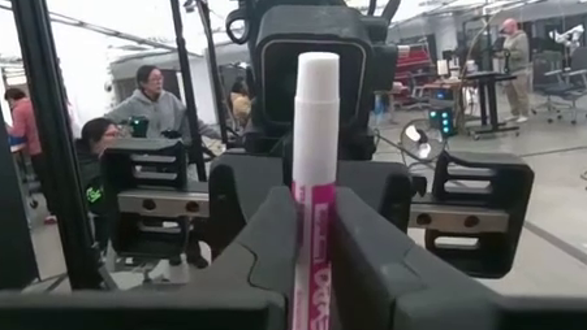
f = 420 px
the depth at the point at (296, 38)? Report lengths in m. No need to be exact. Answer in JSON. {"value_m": 0.2}
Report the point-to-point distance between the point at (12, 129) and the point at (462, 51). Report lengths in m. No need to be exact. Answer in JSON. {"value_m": 4.7}
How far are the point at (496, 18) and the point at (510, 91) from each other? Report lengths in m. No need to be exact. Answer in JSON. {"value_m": 0.9}
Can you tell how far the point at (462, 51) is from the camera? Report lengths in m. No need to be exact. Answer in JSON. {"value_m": 5.1}
